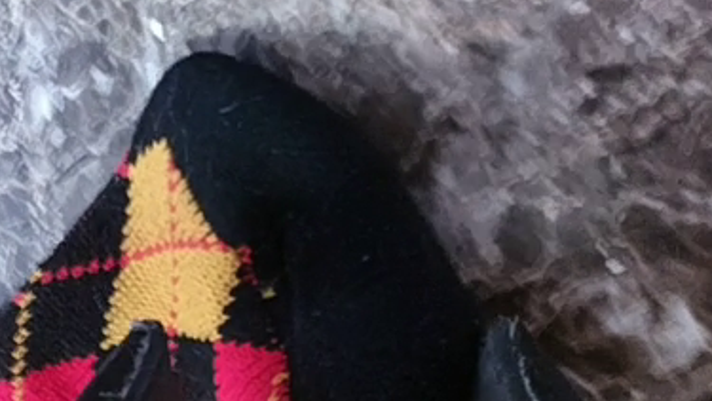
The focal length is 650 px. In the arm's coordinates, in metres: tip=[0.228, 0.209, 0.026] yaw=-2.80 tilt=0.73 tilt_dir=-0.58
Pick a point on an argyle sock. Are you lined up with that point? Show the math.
Argyle sock: pixel (251, 227)
Going straight down, the gripper lands at: (366, 340)
Error right in the picture ≈ -0.020 m
Error up in the picture ≈ 0.015 m
Picture right, in the arm's axes = (cos(yaw), sin(yaw)) = (cos(-2.80), sin(-2.80)) = (-0.942, -0.335)
Picture up, in the arm's axes = (-sin(yaw), cos(yaw)) = (0.335, -0.942)
Move = error right × picture right + error up × picture up = -0.020 × (-0.942, -0.335) + 0.015 × (0.335, -0.942) = (0.024, -0.007) m
Goal = tip + move = (0.228, 0.209) + (0.024, -0.007) = (0.252, 0.202) m
Distance to move = √(0.024² + (-0.007)²) = 0.025 m
Lined up (within 0.02 m)? 0.025 ≥ 0.02, so no
